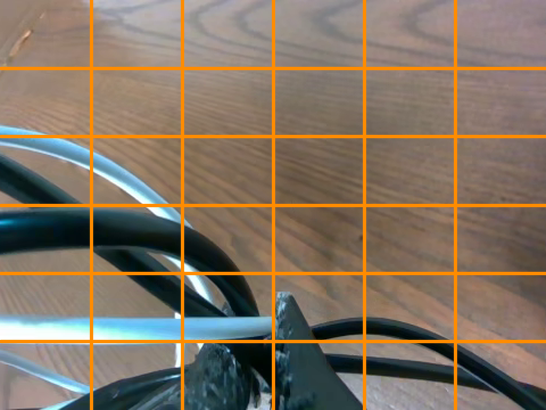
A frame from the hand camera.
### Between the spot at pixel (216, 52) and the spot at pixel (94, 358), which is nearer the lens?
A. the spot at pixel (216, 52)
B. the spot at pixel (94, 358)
B. the spot at pixel (94, 358)

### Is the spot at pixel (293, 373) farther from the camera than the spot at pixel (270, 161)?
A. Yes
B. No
B. No

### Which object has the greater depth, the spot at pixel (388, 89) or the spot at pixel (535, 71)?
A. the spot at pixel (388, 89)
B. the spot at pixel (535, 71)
A. the spot at pixel (388, 89)

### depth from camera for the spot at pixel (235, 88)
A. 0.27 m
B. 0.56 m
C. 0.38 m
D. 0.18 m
C. 0.38 m

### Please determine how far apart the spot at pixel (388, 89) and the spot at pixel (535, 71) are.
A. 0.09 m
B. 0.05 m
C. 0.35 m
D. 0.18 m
A. 0.09 m

